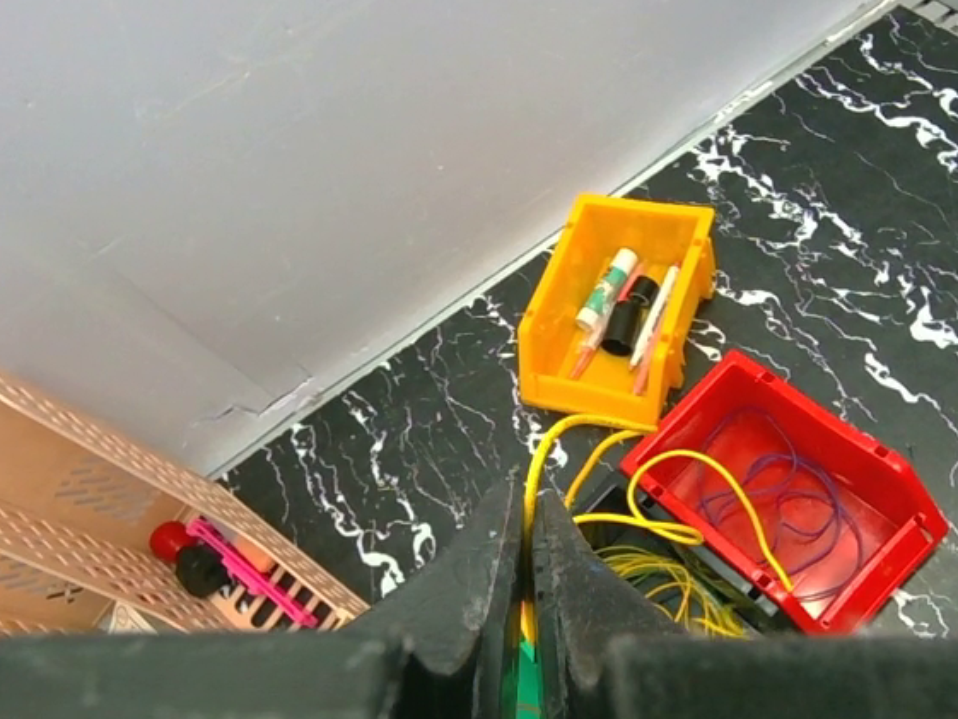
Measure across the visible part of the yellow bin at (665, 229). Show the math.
Actual span ≈ 18.3 cm
Edge pixels: (600, 413), (631, 200)
Apparent span = √((631 − 600)² + (413 − 200)²) = 215 px
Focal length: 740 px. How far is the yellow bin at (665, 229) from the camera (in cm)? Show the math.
Depth = focal length × actual span ÷ apparent span = 740 × 18.3 ÷ 215 = 63.0 cm
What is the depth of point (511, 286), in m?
0.711
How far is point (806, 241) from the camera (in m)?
0.637
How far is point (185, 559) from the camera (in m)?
0.637
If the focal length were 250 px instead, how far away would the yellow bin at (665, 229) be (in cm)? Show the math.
Depth = focal length × actual span ÷ apparent span = 250 × 18.3 ÷ 215 = 21.3 cm
